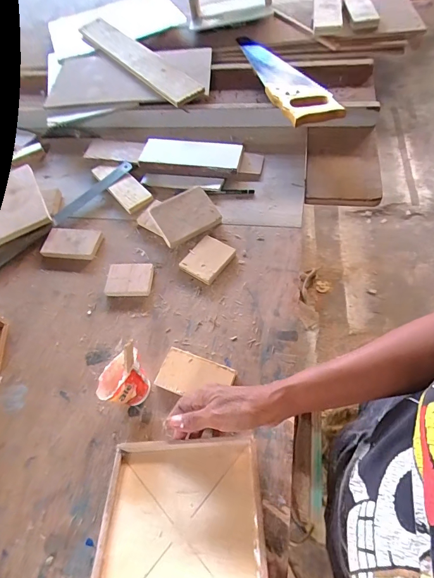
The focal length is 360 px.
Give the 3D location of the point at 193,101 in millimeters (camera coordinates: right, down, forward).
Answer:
(-50, -404, 780)

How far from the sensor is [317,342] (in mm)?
1394

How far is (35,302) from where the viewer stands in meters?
0.573

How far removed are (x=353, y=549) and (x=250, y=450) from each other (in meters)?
0.141

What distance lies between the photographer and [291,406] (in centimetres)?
34.9

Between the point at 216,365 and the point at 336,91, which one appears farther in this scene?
the point at 336,91

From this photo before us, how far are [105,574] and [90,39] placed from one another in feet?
3.601

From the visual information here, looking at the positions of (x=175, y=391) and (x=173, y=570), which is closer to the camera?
(x=173, y=570)

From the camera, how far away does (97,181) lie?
0.720m

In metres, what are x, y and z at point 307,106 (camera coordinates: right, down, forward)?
(0.174, -0.349, 0.693)

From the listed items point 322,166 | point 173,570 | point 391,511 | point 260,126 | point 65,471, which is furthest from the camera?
point 260,126

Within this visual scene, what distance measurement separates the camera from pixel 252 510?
36.9cm

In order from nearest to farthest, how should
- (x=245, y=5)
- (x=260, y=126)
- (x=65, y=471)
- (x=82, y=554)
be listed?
1. (x=82, y=554)
2. (x=65, y=471)
3. (x=260, y=126)
4. (x=245, y=5)

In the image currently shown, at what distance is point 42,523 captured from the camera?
0.413m

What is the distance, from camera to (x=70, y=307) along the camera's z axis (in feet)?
1.853

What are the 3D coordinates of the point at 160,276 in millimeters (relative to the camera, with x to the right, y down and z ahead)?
(-91, -20, 580)

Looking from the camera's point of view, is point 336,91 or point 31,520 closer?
point 31,520

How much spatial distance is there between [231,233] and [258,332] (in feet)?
0.629

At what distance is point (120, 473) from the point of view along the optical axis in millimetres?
410

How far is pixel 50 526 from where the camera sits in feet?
1.346

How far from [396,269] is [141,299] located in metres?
1.380

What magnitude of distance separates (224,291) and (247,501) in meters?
0.278

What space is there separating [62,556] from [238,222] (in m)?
0.508
